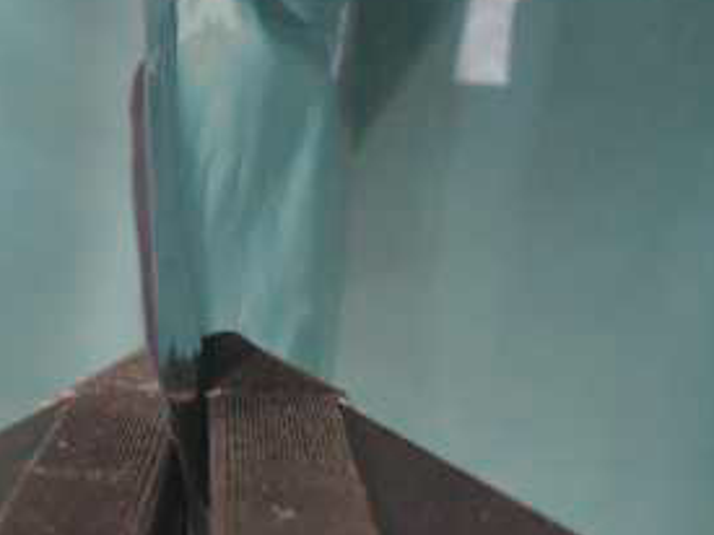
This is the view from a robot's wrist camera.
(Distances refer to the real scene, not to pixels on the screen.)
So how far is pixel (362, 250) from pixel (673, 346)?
6.5 centimetres
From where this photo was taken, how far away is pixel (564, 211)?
31.9 centimetres
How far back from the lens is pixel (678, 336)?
33.2 centimetres
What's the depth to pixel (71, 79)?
30.1 centimetres
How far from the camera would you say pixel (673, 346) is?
33.3 centimetres
